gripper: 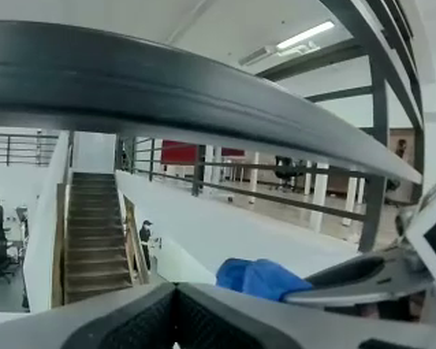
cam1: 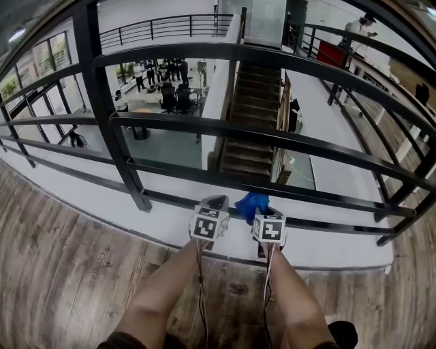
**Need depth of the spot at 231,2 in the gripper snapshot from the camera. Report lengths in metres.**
Depth: 3.30 m.

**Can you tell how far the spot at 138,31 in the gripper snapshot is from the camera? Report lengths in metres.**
The depth is 4.28 m.

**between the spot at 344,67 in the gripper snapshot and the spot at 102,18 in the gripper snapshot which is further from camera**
The spot at 344,67 in the gripper snapshot sits farther back.

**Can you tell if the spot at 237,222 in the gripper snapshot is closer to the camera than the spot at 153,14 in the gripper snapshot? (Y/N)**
Y

